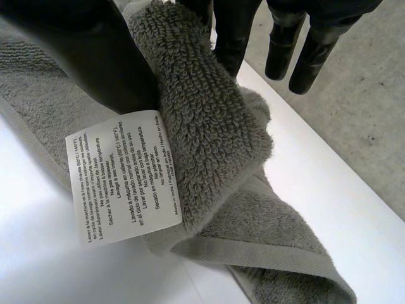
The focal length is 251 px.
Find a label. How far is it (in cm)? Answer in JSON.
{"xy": [123, 177], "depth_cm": 9.9}
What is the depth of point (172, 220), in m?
0.093
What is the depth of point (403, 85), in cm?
50.4
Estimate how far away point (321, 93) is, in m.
0.610
